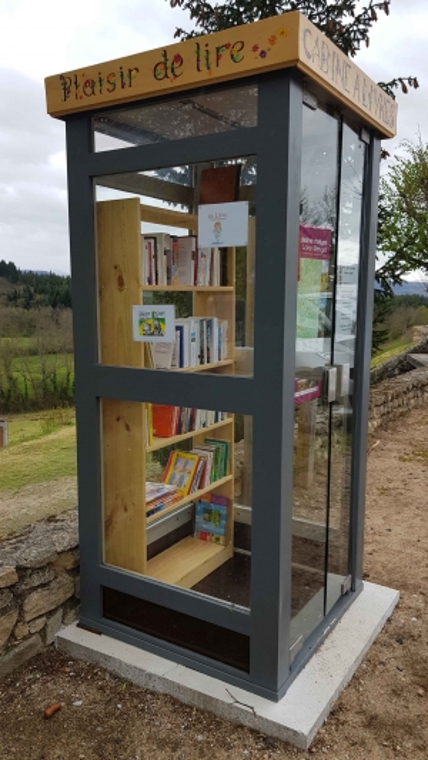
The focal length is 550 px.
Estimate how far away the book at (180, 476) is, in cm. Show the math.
Endpoints: (196, 454), (182, 495)
Actual size ≈ 21.4 cm
Size in pixels = √((196 - 182)² + (495 - 454)²) = 43 px
Distance from the camera = focal length · actual size / size in pixels = 550 · 21.4 / 43 = 273.7 cm
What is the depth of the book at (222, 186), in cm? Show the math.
Endpoints: (199, 183), (239, 183)
Actual size ≈ 14.9 cm
Size in pixels = 239 - 199 = 40 px
Distance from the camera = focal length · actual size / size in pixels = 550 · 14.9 / 40 = 204.9 cm
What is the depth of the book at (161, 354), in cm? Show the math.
Endpoints: (145, 348), (174, 348)
Actual size ≈ 12.3 cm
Size in pixels = 174 - 145 = 29 px
Distance from the camera = focal length · actual size / size in pixels = 550 · 12.3 / 29 = 233.3 cm
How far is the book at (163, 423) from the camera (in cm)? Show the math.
Endpoints: (165, 405), (165, 438)
Actual size ≈ 15.1 cm
Size in pixels = 438 - 405 = 33 px
Distance from the camera = focal length · actual size / size in pixels = 550 · 15.1 / 33 = 251.7 cm
